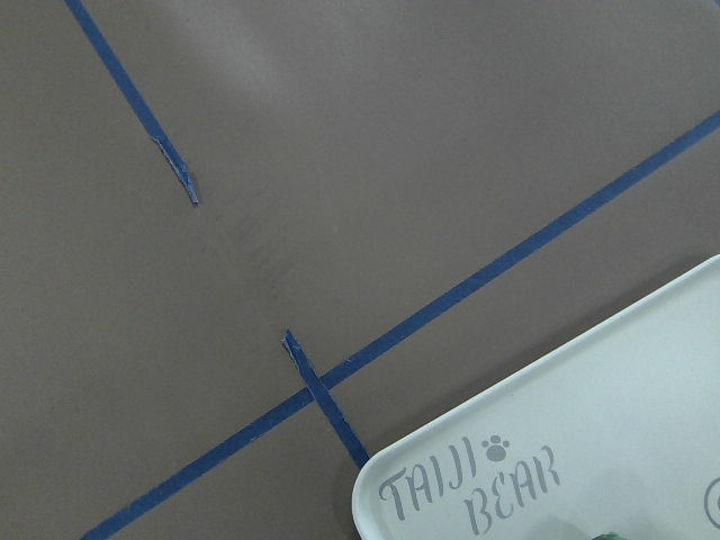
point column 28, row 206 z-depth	35.0 cm
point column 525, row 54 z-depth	37.2 cm
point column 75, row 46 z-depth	37.3 cm
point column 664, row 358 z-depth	33.0 cm
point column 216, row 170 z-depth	35.6 cm
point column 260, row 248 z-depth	34.6 cm
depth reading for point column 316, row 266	34.4 cm
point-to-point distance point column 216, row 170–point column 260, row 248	6.3 cm
